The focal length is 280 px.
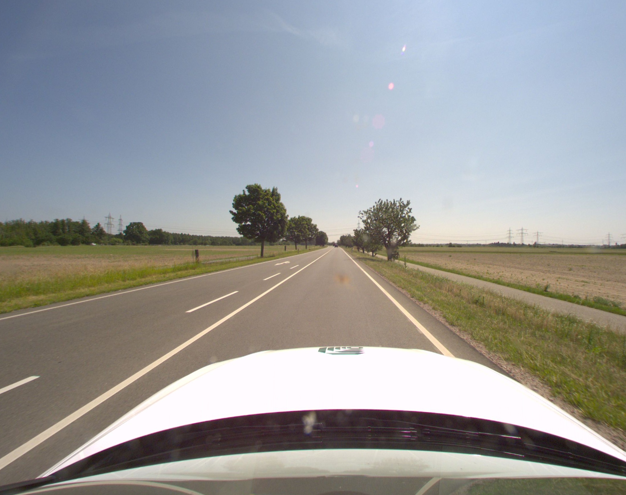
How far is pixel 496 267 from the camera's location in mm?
31210

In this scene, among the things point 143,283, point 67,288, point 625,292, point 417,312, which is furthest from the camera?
point 625,292

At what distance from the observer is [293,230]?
66.7 meters

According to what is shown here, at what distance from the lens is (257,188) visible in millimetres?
35987

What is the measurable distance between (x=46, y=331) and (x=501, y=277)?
26576 millimetres

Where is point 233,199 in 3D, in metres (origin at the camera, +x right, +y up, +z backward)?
(-10.15, 6.14, -36.65)

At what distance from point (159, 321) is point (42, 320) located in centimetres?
271

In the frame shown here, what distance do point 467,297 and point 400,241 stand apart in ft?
67.9

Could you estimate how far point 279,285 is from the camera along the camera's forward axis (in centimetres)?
1062

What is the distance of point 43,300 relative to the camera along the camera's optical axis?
884cm

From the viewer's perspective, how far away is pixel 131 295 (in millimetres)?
9460

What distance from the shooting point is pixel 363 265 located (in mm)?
19416

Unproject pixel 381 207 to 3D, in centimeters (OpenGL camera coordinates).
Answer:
(732, 423, -2831)

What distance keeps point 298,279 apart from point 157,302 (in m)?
5.75

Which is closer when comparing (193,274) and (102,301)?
(102,301)

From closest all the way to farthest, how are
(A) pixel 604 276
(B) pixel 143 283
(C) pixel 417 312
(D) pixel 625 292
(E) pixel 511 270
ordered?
(C) pixel 417 312 < (B) pixel 143 283 < (D) pixel 625 292 < (A) pixel 604 276 < (E) pixel 511 270

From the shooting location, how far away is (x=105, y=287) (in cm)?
1121

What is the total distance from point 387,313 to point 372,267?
38.6ft

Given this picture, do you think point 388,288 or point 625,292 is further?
point 625,292

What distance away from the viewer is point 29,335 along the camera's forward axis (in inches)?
214

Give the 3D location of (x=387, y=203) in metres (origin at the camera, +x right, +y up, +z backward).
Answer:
(7.60, 4.36, -27.05)

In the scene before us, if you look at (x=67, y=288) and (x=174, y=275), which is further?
(x=174, y=275)

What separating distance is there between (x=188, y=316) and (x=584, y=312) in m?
13.9
